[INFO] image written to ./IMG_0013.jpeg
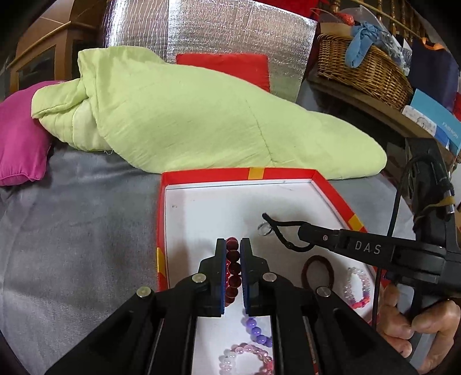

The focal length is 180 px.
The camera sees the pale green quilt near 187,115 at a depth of 0.225 meters.
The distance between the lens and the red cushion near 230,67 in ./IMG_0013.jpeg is 0.598 meters.
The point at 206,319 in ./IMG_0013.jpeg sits 0.132 meters from the camera.
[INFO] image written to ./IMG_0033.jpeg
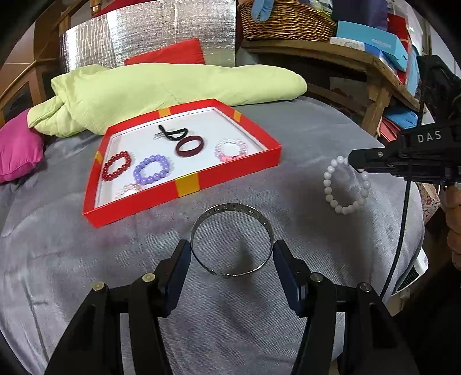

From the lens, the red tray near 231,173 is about 0.213 meters away.
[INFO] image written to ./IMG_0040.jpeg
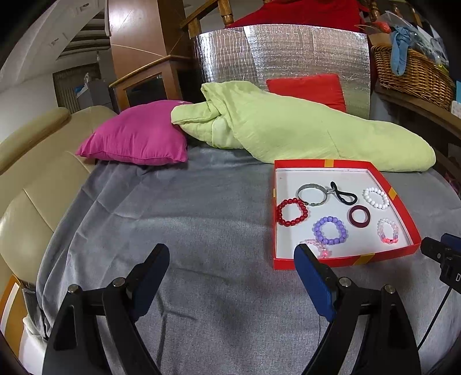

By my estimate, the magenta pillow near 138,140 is 0.467 meters from the camera.
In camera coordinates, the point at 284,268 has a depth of 0.222 meters.
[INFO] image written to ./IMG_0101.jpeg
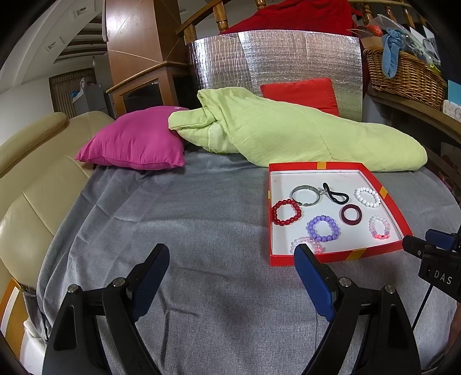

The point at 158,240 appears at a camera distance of 0.323 meters.
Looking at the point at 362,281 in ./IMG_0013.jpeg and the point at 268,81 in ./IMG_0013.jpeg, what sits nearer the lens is the point at 362,281 in ./IMG_0013.jpeg.
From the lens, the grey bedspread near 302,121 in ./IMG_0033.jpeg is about 0.372 meters away.
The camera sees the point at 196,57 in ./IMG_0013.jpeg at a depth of 0.565 meters.
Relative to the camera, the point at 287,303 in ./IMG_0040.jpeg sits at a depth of 0.186 meters.
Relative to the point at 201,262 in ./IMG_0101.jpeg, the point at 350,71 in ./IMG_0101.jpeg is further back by 0.363 meters.
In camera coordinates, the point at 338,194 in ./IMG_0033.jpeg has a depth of 0.205 meters.
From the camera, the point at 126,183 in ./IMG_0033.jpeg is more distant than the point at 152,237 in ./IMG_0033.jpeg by 0.054 meters.
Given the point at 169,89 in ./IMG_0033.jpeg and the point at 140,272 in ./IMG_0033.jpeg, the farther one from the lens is the point at 169,89 in ./IMG_0033.jpeg.
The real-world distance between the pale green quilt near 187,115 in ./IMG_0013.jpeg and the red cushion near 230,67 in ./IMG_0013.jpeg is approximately 0.577 meters.
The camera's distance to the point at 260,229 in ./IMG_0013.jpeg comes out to 0.213 meters.
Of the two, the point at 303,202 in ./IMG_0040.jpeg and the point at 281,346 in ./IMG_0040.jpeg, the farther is the point at 303,202 in ./IMG_0040.jpeg.
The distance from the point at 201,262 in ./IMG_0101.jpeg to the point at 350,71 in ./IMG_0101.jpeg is 1.146 meters.
